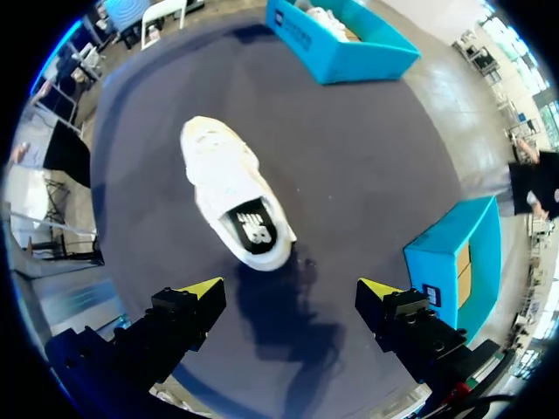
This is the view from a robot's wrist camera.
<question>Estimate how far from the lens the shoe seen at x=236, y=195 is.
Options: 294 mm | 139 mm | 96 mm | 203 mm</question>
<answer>203 mm</answer>
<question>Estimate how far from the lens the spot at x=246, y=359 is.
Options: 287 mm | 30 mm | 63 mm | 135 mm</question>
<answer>287 mm</answer>
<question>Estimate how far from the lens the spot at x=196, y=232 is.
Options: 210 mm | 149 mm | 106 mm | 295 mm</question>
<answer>295 mm</answer>
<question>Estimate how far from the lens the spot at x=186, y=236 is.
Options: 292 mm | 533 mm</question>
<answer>292 mm</answer>
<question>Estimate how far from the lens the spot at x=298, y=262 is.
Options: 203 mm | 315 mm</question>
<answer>315 mm</answer>
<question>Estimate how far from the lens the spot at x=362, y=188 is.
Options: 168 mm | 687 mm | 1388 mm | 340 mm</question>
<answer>340 mm</answer>
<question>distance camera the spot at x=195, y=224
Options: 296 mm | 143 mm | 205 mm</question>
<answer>296 mm</answer>
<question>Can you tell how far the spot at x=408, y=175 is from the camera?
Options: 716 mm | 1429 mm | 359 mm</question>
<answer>359 mm</answer>
